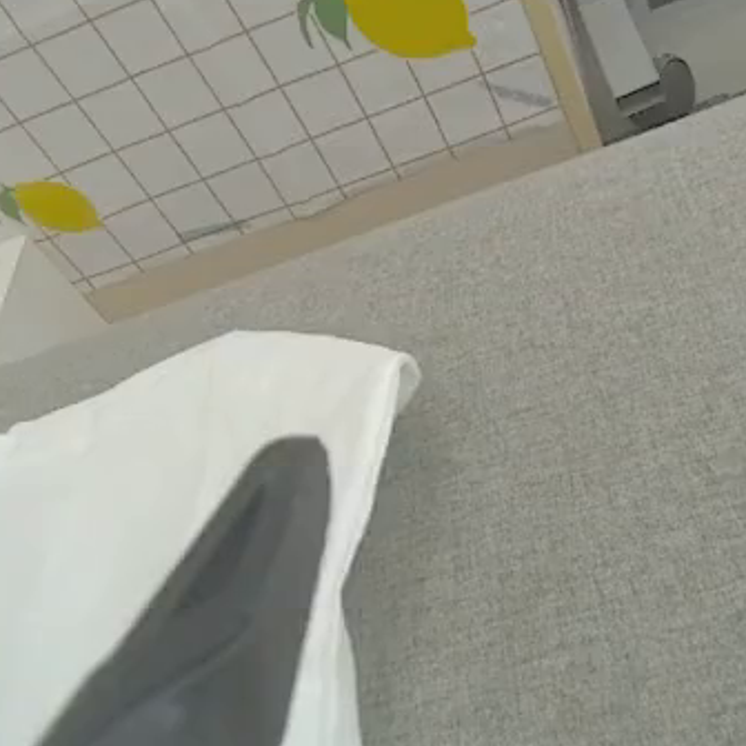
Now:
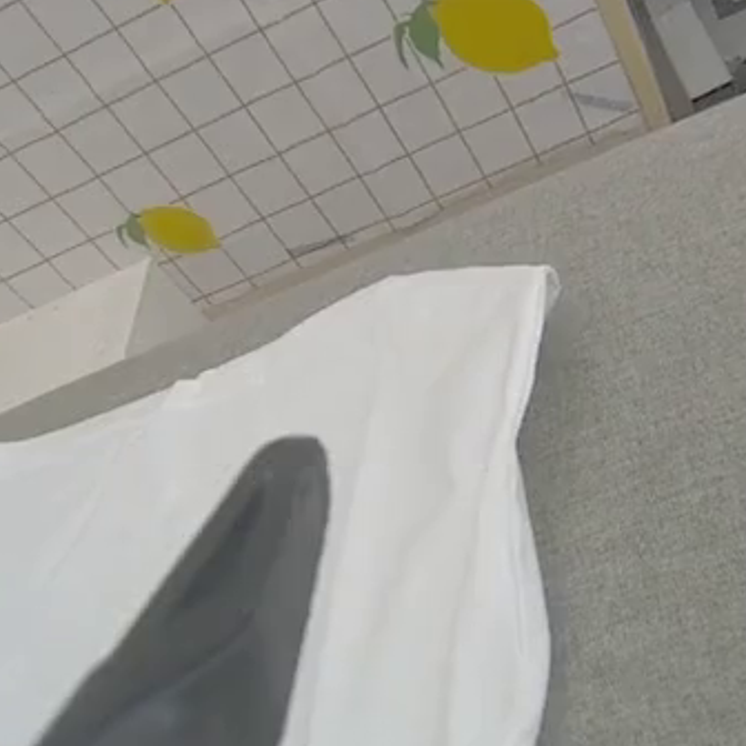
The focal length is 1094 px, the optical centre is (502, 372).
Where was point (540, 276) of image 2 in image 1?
[393, 361]
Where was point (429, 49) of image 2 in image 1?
[335, 28]
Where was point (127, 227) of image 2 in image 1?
out of view
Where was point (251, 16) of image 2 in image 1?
out of view
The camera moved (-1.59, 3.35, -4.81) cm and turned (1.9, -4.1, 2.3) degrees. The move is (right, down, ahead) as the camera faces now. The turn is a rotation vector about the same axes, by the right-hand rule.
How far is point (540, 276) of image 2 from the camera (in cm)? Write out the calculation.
Same point in image 1: (393, 361)
Lens distortion: small
Corrected for the turn = (393, 361) rotated by (-1.9, 4.1, -2.3) degrees = (472, 400)
Parallax in y = 400 - 276 = 124 px
Pixels from centre = 400 - 372 = 28 px
Depth = (focal length · move down - pixels from centre · move ahead) / parallax = (1094 · 3.35 - 28 · (-4.81)) / 124 = (3664.9 - (-134.68)) / 124 = 3799.58 / 124 = 30.6 cm
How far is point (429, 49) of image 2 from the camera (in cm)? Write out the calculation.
Same point in image 1: (335, 28)
Lens distortion: small
Corrected for the turn = (335, 28) rotated by (-1.9, 4.1, -2.3) degrees = (403, 76)
Parallax in y = 76 - 49 = 27 px
Pixels from centre = 76 - 372 = -296 px
Depth = (focal length · move down - pixels from centre · move ahead) / parallax = (1094 · 3.35 - (-296) · (-4.81)) / 27 = (3664.9 - 1423.76) / 27 = 2241.14 / 27 = 83.0 cm
